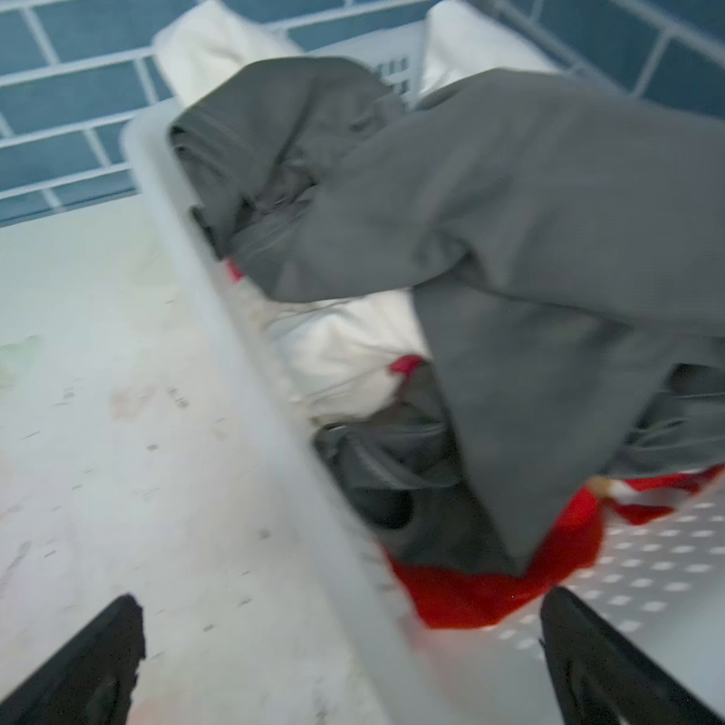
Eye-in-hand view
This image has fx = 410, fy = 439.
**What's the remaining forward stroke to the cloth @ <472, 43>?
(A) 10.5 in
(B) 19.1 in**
A

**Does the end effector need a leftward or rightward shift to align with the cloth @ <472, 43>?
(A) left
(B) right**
B

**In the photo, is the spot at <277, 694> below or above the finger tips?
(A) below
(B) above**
A

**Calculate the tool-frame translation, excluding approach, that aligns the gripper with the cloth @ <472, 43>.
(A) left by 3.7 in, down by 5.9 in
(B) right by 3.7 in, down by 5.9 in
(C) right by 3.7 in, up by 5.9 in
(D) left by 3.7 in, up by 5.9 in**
C

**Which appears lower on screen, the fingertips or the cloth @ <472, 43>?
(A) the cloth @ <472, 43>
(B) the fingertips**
B

